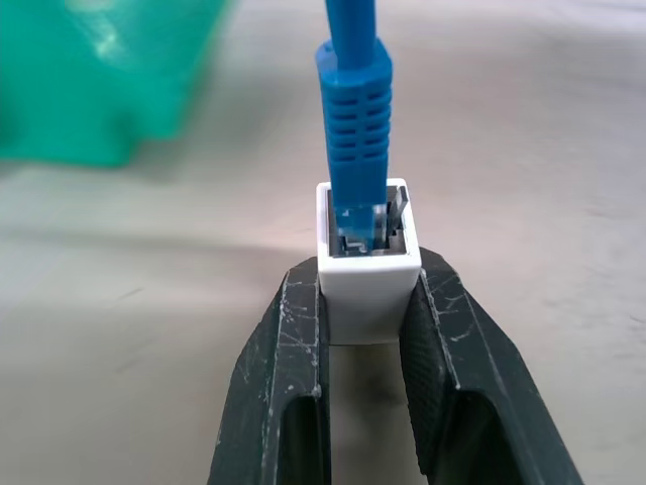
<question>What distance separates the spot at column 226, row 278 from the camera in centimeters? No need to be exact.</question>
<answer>roughly 11 cm</answer>
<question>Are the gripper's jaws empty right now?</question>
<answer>No, they're holding something.</answer>
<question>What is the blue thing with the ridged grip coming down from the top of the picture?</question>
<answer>It's a network-style cable with a clear plastic plug at its end.</answer>
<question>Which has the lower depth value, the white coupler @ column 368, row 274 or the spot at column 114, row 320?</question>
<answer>the white coupler @ column 368, row 274</answer>
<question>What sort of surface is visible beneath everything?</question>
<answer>A pale, greyish, slightly scuffed flat surface.</answer>
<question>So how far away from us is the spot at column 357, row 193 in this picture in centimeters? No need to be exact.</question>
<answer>roughly 7 cm</answer>
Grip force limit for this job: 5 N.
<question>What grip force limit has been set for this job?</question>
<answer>The grip force limit is 5 N.</answer>
